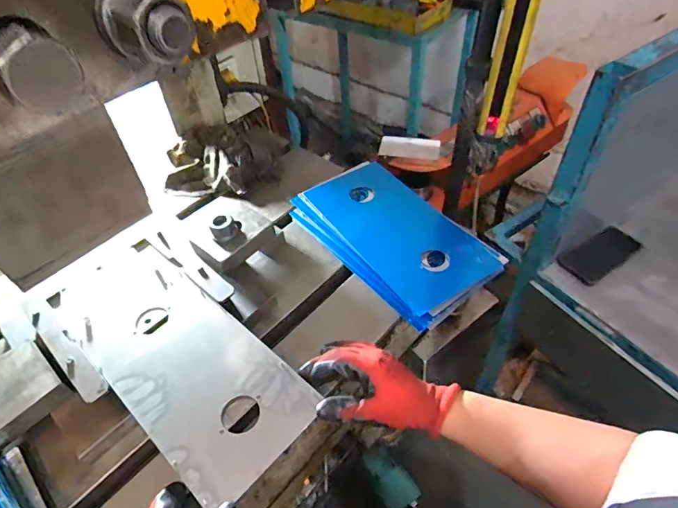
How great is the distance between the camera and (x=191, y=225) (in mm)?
652

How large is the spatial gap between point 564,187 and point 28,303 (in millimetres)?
810

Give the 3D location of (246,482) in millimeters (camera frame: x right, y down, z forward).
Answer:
(-85, 211, 392)

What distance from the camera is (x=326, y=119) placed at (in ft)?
8.134

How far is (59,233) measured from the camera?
42.6cm

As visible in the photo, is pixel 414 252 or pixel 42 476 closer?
pixel 42 476

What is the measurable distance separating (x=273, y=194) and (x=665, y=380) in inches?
28.46

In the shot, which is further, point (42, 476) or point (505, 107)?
point (505, 107)

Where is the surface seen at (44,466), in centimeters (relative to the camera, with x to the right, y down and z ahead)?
(-31.4, 22.7, 44.7)

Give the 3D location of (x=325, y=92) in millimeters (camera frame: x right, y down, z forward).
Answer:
(-75, -887, 2360)

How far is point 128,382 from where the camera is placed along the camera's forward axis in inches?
18.05

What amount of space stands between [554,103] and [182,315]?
1.102 m

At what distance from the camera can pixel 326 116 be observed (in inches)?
97.06

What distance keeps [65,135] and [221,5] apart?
23.2 centimetres

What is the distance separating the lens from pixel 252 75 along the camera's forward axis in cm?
103.5

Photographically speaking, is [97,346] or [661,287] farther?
[661,287]

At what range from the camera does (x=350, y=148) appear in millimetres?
2495

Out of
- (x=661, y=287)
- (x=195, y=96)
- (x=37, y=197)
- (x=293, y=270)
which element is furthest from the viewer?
(x=661, y=287)

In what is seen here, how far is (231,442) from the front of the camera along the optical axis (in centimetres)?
41.7

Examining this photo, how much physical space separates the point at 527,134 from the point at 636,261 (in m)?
0.383

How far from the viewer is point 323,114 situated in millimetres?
2459

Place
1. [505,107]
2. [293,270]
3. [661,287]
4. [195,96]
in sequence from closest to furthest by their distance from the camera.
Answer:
[505,107] < [293,270] < [195,96] < [661,287]

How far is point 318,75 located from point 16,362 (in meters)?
2.147
